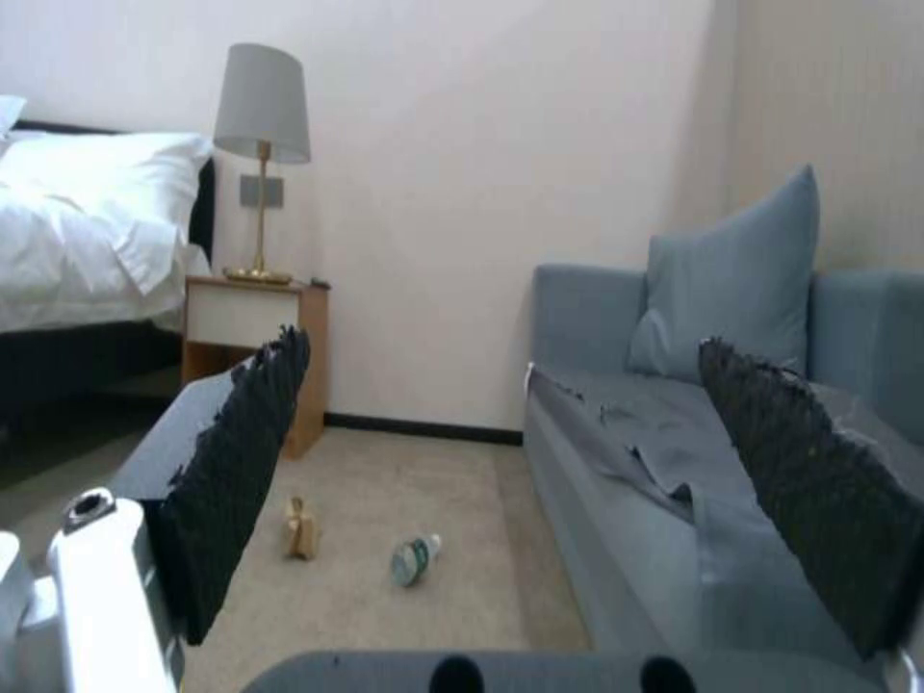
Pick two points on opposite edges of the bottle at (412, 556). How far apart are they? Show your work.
Real size ≈ 8.1 cm
Edges: (398, 547), (428, 567)
Size in the image = √((428 - 398)² + (567 - 547)²) = 36 px
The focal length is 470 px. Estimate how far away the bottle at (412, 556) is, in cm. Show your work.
Distance = focal length · real size / size in the image = 470 · 8.1 / 36 = 105.8 cm
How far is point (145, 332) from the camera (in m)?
1.500
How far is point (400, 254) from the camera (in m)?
1.962
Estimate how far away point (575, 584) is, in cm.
91.4
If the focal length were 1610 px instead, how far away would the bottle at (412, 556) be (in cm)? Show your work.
Distance = focal length · real size / size in the image = 1610 · 8.1 / 36 = 362.2 cm
